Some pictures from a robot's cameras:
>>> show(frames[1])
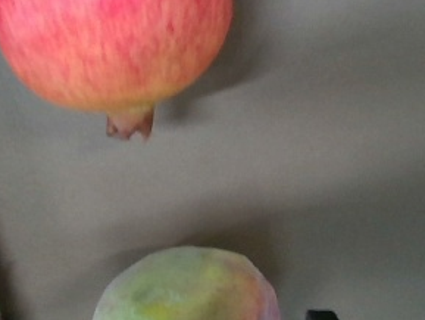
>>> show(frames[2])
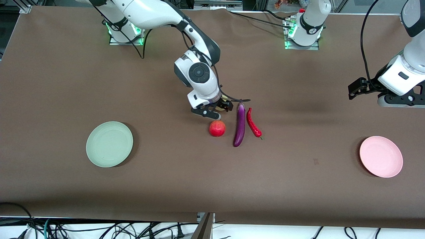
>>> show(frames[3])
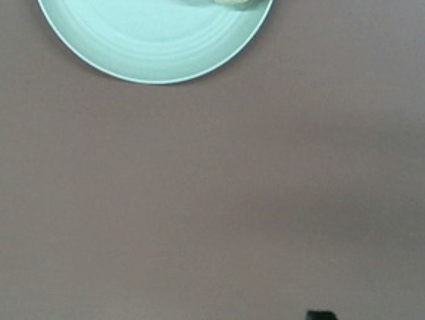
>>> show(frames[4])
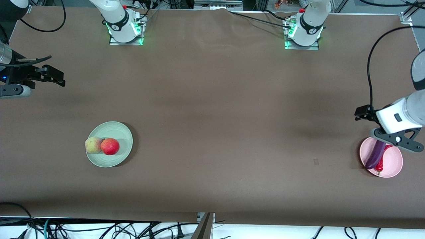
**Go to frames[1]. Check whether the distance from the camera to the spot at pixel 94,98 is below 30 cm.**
yes

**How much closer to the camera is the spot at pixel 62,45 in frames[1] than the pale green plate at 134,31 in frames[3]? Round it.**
38 cm

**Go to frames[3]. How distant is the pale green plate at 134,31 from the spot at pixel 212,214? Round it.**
around 20 cm

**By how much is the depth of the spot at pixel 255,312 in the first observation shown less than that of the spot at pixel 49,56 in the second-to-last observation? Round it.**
34 cm

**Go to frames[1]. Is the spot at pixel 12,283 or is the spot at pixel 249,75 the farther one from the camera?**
the spot at pixel 12,283

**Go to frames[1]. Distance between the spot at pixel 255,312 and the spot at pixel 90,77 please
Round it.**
around 10 cm

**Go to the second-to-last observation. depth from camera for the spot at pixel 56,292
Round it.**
around 61 cm

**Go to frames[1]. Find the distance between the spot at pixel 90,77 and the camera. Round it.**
around 16 cm

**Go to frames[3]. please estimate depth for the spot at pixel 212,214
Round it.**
around 60 cm

